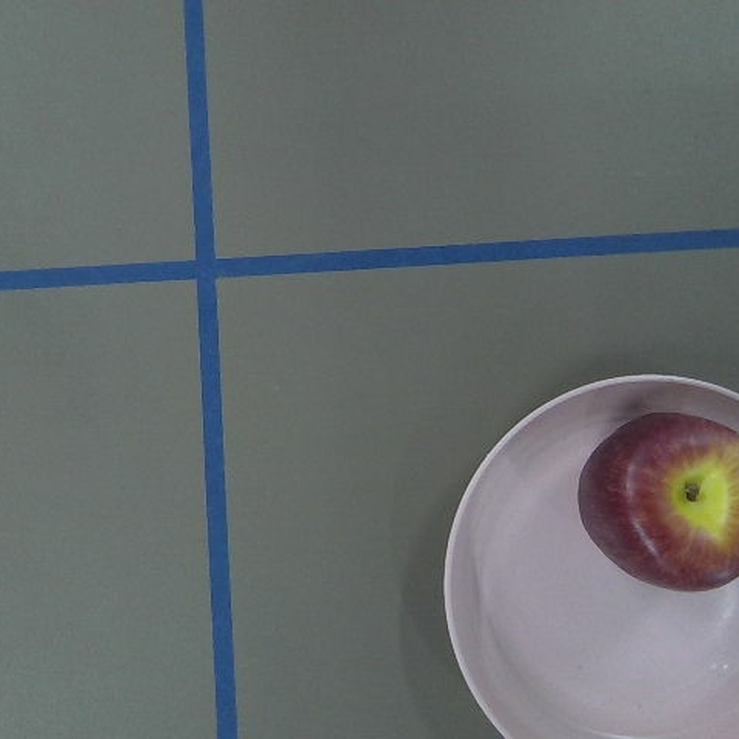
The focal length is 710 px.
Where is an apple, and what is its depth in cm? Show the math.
Position in the image: (675, 491)
Edge pixels: (638, 578), (716, 422)
Apparent span = sqrt((716 - 638)^2 + (578 - 422)^2) = 174 px
Actual span: about 7.5 cm
Distance = focal length * actual span / apparent span = 710 * 7.5 / 174 = 30.6 cm
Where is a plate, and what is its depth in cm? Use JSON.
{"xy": [579, 650], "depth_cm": 35.6}
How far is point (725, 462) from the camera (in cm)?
30.1
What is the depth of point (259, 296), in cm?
37.7
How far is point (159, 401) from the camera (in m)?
0.374
